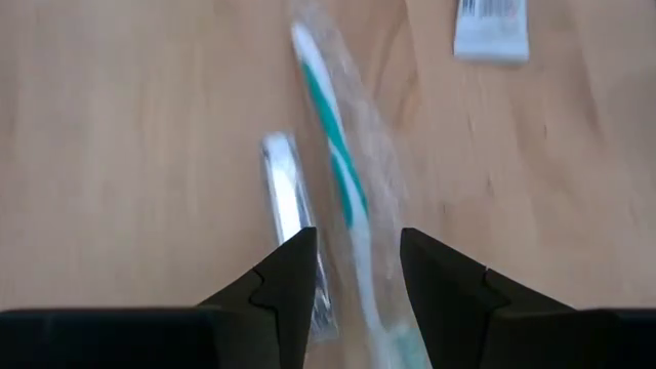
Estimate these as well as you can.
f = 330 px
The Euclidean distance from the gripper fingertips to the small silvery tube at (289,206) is 3.7 cm.
